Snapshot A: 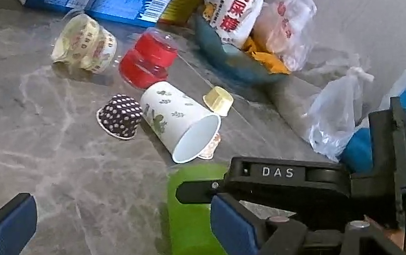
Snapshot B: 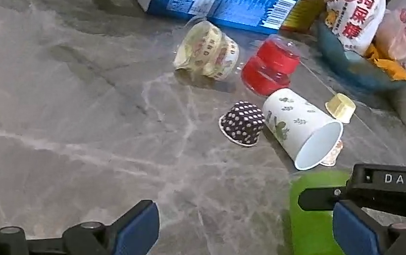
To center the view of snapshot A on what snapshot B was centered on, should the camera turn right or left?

Left

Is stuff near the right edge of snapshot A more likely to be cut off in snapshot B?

Yes

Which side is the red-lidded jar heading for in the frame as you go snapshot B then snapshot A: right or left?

Left

